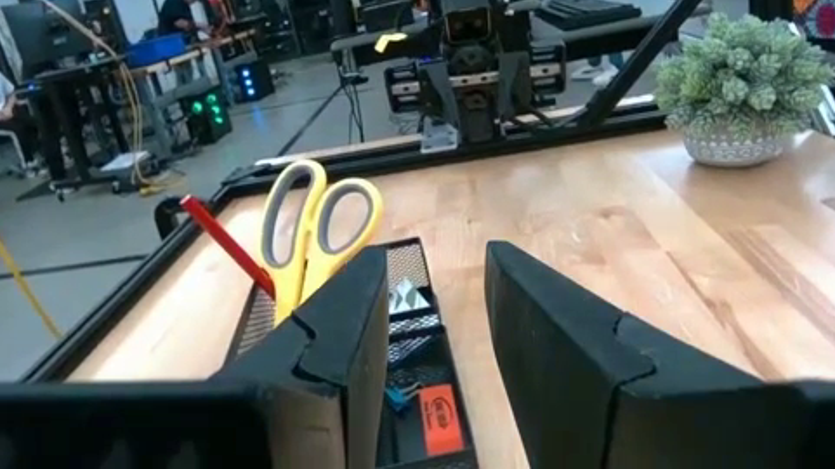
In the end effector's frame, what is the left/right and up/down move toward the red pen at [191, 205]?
11.0 cm to the left, 6.8 cm down
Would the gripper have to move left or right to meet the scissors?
Left
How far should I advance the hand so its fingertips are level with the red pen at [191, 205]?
Approx. 17.4 cm
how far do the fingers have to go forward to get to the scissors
Approx. 18.6 cm
